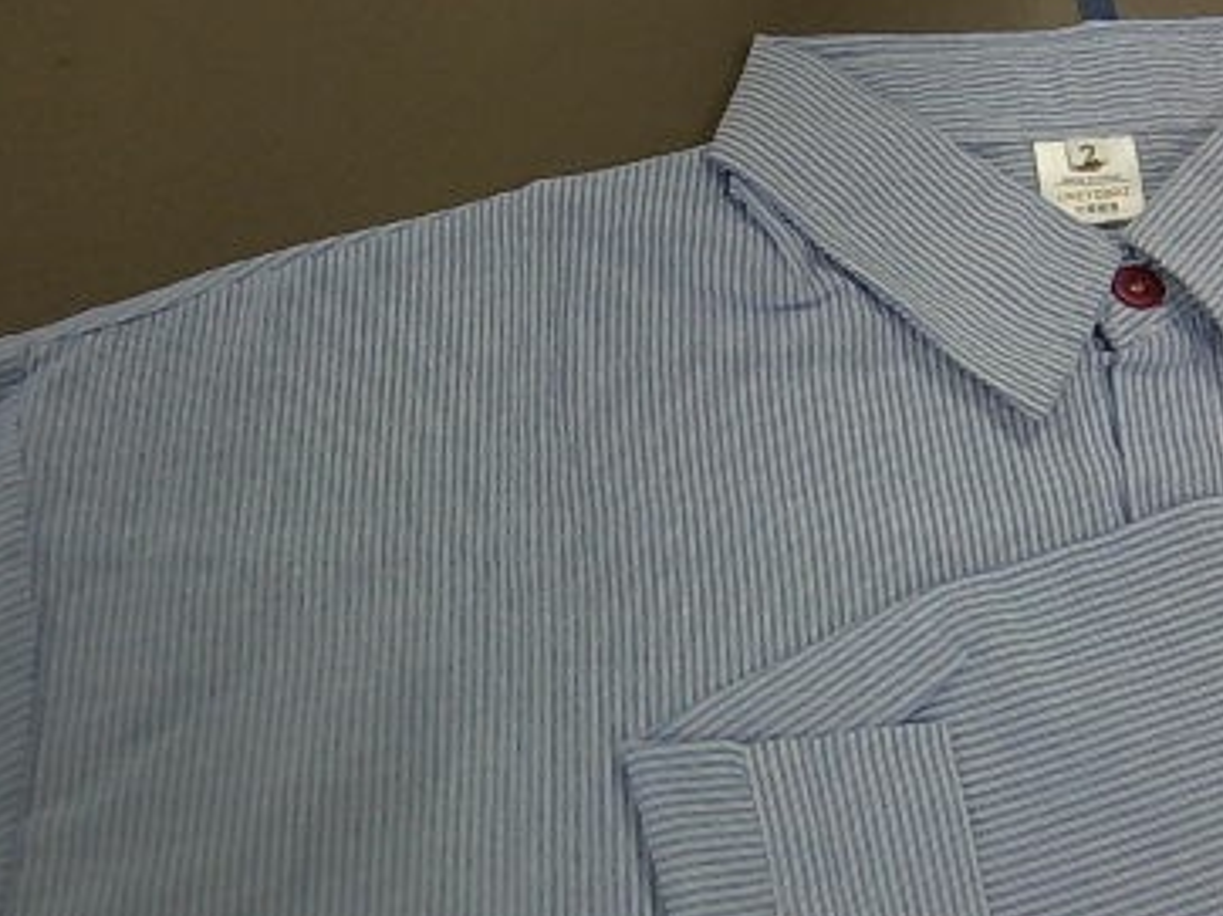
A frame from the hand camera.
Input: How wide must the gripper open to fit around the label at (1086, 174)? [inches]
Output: 1.0 in
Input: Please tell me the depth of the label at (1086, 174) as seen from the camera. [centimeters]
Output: 39.7 cm
